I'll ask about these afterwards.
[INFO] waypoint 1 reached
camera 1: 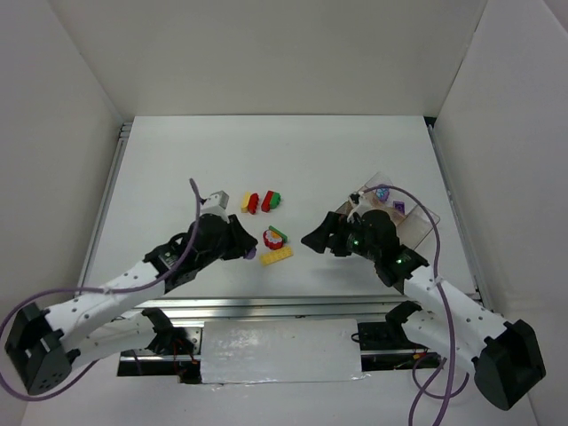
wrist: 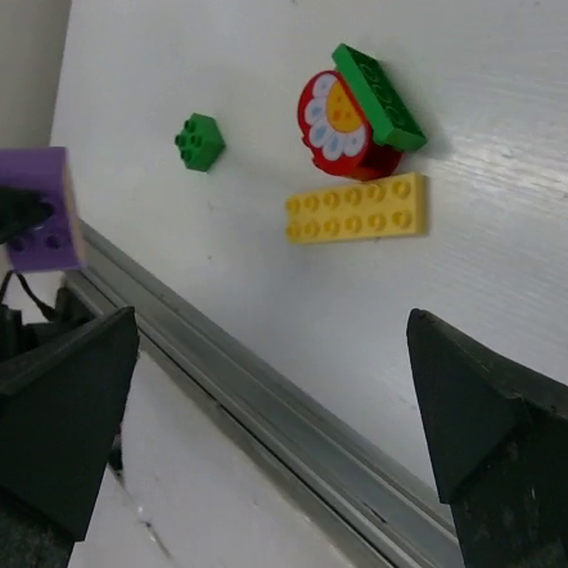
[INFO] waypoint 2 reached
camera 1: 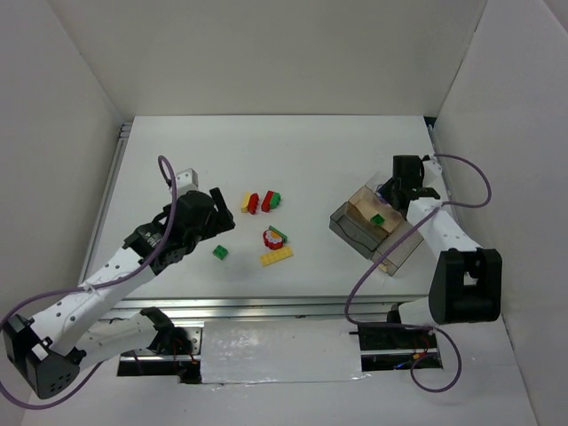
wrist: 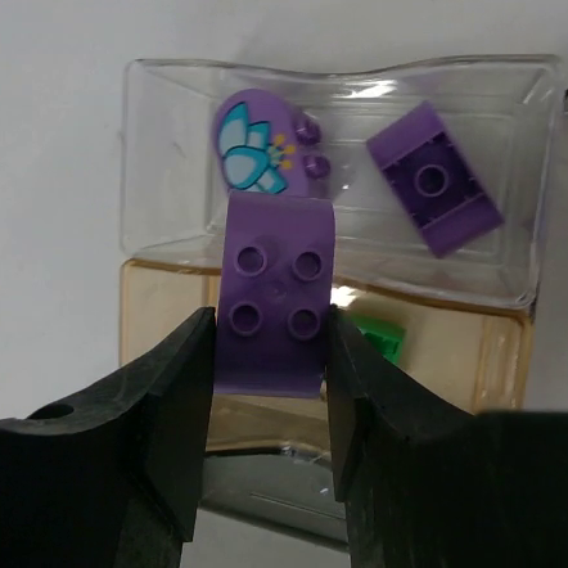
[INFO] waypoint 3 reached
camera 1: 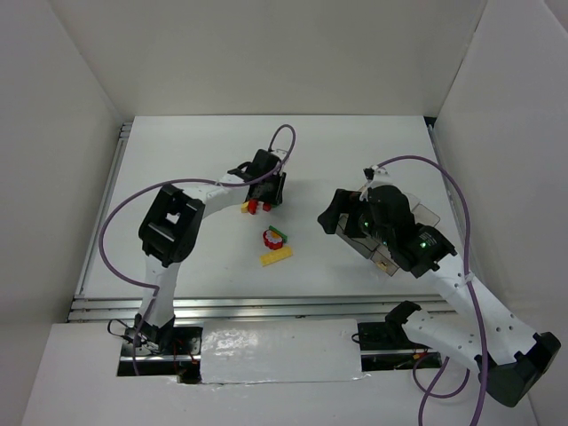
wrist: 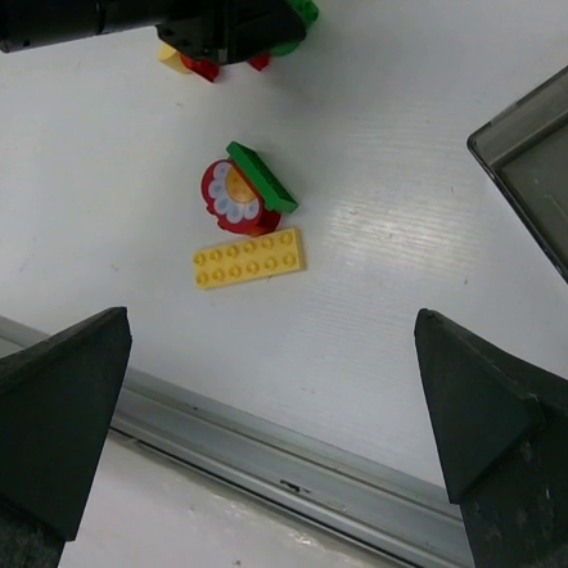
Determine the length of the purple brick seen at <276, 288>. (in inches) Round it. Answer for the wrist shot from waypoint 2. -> 2 in
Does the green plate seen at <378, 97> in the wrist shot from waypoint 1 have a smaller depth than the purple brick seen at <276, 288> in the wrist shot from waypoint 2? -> No
